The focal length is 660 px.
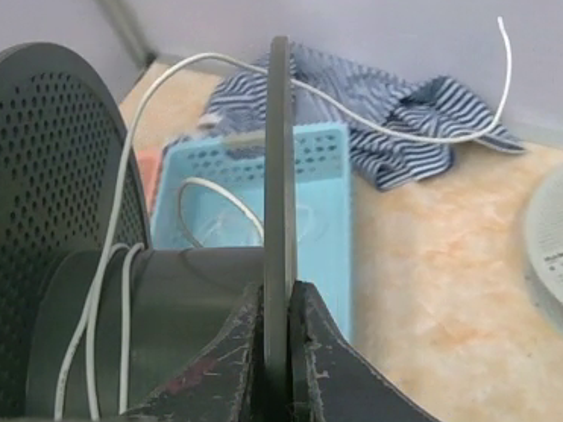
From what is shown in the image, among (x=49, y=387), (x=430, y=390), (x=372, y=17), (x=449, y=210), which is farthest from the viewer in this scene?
(x=372, y=17)

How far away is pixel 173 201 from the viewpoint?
741 millimetres

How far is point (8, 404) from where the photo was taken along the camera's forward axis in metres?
0.15

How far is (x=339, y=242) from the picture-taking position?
0.71 m

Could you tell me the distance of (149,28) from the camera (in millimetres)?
989

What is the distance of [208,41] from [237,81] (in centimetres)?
13.6

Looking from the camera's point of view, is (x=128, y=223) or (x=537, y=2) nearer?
(x=128, y=223)

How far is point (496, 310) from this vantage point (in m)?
0.63

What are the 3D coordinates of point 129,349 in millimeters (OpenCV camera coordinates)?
(-37, 34, 164)

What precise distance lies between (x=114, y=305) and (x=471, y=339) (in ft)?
1.66

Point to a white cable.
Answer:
(91, 304)

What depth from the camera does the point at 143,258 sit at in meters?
0.18

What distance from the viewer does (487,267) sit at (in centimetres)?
65.4

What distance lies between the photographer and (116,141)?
21.5 centimetres

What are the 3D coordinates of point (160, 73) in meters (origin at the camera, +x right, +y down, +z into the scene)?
(-0.178, -0.203, 0.972)

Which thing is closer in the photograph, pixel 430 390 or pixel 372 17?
pixel 430 390

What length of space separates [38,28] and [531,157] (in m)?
0.65
